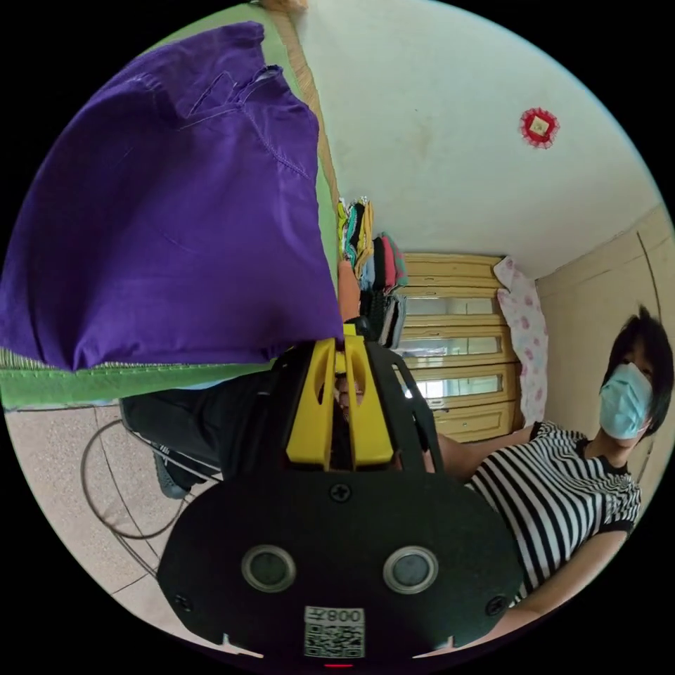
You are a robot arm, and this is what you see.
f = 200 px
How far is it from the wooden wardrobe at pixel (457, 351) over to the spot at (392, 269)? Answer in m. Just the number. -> 1.01
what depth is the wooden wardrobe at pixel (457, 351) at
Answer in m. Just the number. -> 1.70
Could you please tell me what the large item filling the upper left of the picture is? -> A purple piece of clothing or fabric
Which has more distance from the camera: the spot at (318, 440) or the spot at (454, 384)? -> spot at (454, 384)
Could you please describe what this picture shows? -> A fisheye view from a gripper with yellow jaws shows purple fabric on a green-edged surface, with a person in a striped top and face mask to the right and a wooden cabinet and stacked clothes in the background.
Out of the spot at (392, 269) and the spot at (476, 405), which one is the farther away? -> spot at (476, 405)
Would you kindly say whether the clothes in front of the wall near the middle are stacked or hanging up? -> Stacked in a pile
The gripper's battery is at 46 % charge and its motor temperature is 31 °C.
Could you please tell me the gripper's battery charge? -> The gripper's battery charge is 46 %.
